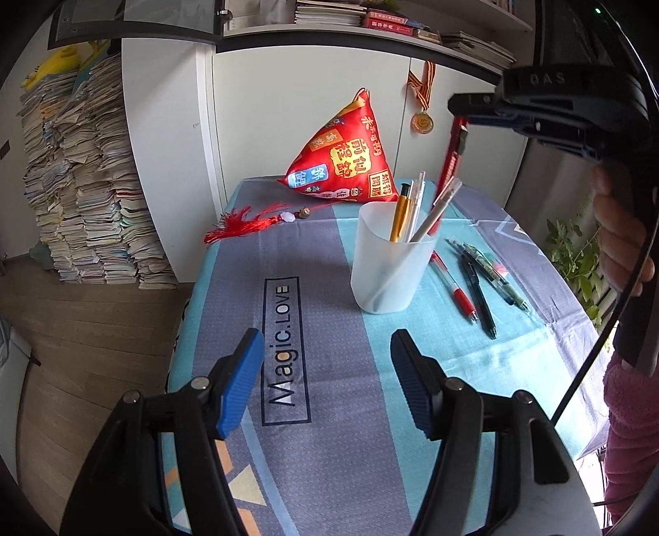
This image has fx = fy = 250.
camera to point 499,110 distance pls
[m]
Estimated at 0.107m.
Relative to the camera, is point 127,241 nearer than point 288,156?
nope
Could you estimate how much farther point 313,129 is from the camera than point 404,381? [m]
Estimated 0.517m.
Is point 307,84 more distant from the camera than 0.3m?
yep
